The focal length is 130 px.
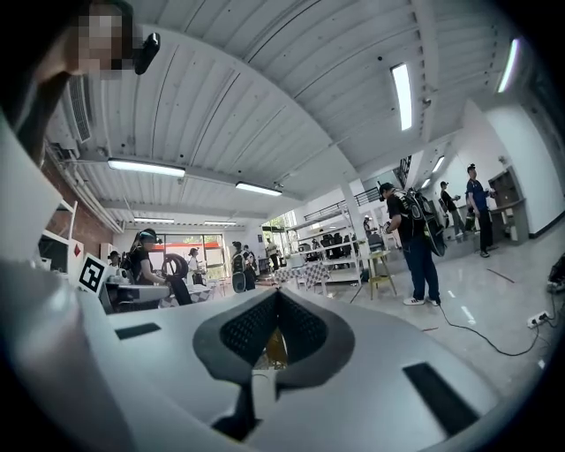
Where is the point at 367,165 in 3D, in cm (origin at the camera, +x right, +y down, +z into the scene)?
(225.2, -149.5, 294.8)

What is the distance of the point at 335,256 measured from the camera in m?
3.764

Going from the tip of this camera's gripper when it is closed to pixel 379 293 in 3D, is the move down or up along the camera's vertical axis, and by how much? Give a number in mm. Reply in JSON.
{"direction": "down", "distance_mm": 1188}

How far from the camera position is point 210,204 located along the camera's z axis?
3728 millimetres

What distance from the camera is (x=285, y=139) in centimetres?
205.5

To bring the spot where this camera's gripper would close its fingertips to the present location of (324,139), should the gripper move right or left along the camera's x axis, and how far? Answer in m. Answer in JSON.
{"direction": "right", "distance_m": 0.729}

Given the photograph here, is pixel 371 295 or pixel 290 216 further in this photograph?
pixel 290 216

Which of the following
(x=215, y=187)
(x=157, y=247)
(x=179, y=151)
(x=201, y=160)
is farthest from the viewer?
(x=157, y=247)

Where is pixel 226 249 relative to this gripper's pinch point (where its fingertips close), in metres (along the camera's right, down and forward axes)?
(-1.938, 0.891, 4.399)

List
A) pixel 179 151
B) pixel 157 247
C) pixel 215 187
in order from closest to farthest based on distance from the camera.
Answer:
1. pixel 179 151
2. pixel 215 187
3. pixel 157 247

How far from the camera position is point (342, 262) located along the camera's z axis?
2942 mm

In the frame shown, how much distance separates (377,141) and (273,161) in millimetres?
2291

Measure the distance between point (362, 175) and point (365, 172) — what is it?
0.403 ft

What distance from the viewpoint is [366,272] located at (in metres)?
2.741

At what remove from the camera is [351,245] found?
2.757 metres

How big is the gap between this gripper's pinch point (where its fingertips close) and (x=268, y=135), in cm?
234.3

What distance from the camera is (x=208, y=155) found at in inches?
80.51

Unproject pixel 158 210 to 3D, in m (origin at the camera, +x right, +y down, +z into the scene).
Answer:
(-3.451, -0.350, 2.963)

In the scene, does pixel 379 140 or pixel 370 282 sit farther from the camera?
pixel 379 140

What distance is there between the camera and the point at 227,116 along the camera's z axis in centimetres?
144.4

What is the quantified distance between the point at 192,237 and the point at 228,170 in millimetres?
3339

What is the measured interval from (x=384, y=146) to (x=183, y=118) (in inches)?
151.14

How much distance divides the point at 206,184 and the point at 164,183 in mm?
957

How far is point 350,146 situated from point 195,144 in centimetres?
290.4

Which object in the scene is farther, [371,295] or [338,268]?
[338,268]

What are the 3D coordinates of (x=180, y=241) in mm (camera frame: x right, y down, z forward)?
(-3652, 673, 4153)

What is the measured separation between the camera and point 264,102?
4.503 feet
